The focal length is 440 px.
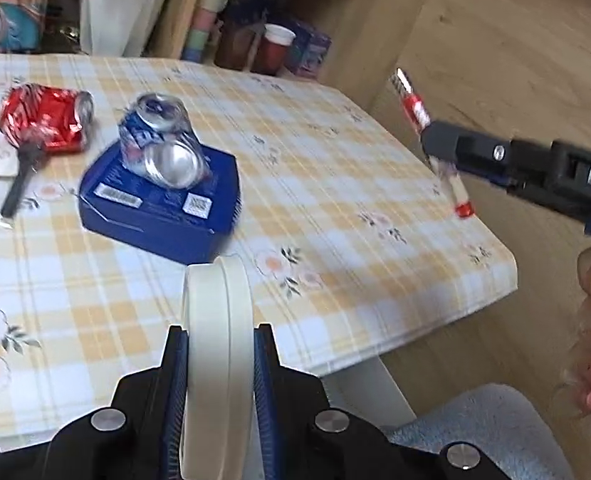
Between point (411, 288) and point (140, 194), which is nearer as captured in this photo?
point (140, 194)

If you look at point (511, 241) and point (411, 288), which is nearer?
point (411, 288)

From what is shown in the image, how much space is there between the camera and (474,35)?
32.50 inches

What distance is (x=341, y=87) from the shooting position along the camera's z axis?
3.301 feet

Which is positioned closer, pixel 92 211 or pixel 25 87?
pixel 92 211

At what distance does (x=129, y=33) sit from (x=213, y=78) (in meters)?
0.175

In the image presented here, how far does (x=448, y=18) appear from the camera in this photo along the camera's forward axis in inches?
34.22

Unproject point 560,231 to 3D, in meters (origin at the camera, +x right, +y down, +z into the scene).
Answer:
(0.514, -0.010, 0.731)

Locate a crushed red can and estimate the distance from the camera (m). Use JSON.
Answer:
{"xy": [50, 115], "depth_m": 0.407}

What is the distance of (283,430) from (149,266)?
30.2 cm

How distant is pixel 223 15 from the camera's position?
974mm

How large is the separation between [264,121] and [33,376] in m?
0.536

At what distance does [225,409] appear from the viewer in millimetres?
122

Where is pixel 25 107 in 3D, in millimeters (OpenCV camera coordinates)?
(-279, -141, 381)

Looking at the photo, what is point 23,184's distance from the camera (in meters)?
0.353

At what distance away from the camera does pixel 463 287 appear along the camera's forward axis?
565 millimetres

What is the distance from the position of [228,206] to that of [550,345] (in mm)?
714

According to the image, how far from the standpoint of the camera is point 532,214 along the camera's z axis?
0.775 meters

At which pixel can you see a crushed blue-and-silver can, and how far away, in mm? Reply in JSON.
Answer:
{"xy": [160, 143], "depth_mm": 384}

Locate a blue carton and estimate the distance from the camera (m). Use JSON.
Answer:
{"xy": [160, 207], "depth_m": 0.360}
